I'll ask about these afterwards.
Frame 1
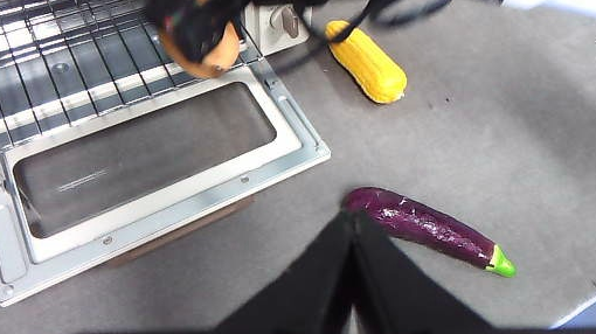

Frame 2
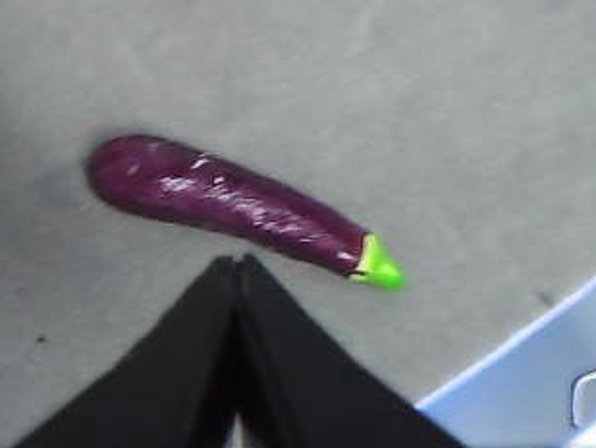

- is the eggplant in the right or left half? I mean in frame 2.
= left
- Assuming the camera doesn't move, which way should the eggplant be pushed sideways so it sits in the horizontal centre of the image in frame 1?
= left
